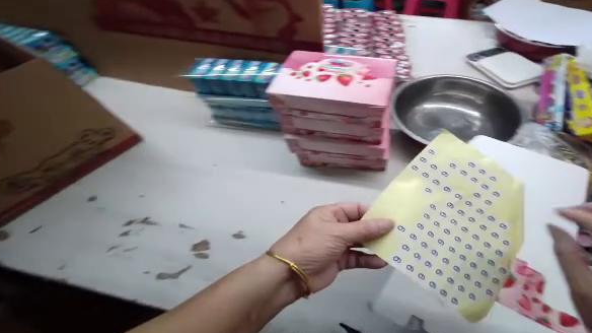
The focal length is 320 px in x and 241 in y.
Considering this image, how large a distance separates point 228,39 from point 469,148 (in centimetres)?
61.6

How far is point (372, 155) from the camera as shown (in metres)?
0.606

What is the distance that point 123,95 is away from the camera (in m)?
0.925

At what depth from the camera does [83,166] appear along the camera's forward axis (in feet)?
2.604

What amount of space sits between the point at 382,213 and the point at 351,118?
258 mm

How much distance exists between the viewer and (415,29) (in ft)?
3.091

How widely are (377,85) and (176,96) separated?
61.2 cm

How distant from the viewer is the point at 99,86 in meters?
0.963

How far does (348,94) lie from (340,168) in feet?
0.945

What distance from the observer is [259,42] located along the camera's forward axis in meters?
0.662

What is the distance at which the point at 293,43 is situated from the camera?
618 mm

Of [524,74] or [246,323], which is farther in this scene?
[524,74]

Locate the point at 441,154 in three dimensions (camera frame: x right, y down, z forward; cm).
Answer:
(15.1, -1.5, 31.9)

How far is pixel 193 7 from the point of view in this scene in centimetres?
61.2

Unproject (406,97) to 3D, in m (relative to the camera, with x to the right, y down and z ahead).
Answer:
(0.243, -0.195, 0.651)

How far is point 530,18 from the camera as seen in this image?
75.1cm

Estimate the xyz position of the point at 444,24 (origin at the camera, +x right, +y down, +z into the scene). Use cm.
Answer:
(50.4, -63.3, 92.4)

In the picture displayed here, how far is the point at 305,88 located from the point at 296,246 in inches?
12.26

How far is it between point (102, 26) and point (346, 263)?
3.048ft
